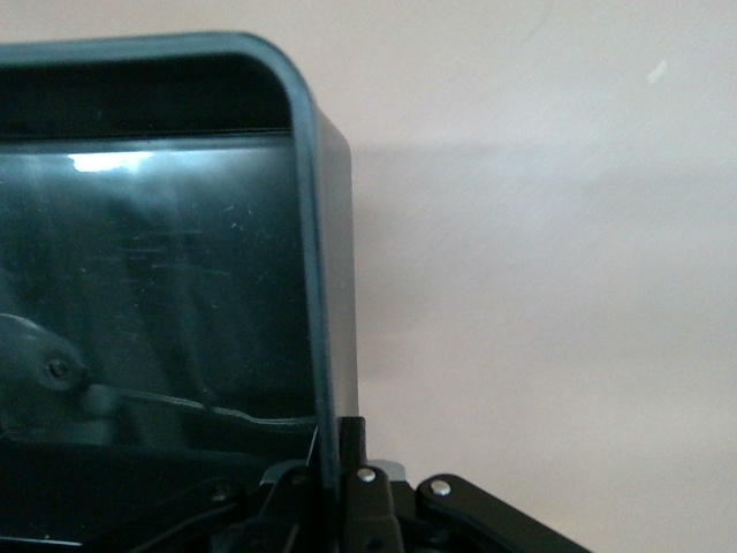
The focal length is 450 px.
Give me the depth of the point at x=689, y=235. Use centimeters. 28.1 cm
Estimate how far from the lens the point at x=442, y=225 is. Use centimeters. 27.9 cm
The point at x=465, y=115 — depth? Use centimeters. 26.8 cm
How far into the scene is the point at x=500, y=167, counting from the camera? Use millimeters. 273 mm
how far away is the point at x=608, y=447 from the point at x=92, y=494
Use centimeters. 31.6 cm
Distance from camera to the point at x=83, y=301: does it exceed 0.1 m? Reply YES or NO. YES
